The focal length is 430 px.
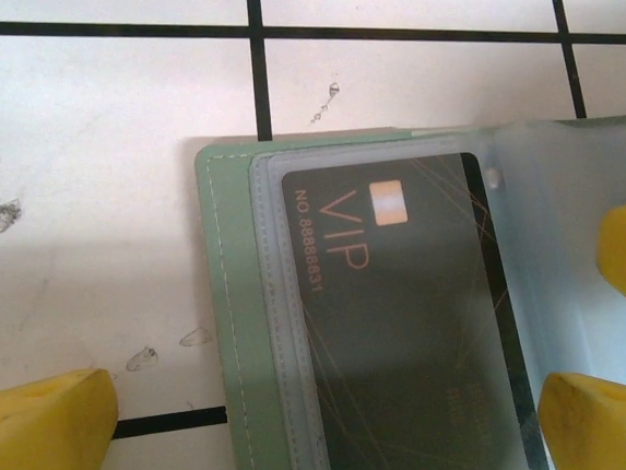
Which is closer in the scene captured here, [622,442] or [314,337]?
[622,442]

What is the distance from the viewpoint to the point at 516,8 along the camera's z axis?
5.38 inches

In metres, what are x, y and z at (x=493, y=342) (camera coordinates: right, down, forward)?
(0.045, 0.027, 0.107)

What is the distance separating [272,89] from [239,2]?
0.090 feet

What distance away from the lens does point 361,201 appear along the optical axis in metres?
0.107

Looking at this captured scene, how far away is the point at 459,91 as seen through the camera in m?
0.128

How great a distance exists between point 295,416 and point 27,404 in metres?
0.052

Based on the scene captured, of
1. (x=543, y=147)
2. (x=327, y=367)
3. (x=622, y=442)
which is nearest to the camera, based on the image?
(x=622, y=442)

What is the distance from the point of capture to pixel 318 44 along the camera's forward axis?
12.3cm

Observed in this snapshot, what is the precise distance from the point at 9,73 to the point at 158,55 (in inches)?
1.43

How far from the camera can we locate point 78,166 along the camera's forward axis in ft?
0.351

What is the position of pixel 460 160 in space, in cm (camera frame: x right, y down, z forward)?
(3.9, -2.0, 11.5)

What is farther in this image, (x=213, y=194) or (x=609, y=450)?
(x=213, y=194)

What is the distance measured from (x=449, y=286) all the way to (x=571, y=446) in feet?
0.135

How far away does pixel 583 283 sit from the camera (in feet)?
0.379

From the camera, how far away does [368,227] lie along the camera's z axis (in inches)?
4.18

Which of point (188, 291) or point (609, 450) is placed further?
point (188, 291)

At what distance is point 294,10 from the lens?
124 mm

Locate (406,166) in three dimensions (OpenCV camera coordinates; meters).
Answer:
(0.024, -0.018, 0.111)

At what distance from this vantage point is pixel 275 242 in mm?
104

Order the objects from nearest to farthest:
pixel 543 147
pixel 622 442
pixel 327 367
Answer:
1. pixel 622 442
2. pixel 327 367
3. pixel 543 147

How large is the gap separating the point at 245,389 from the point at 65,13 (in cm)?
10.6
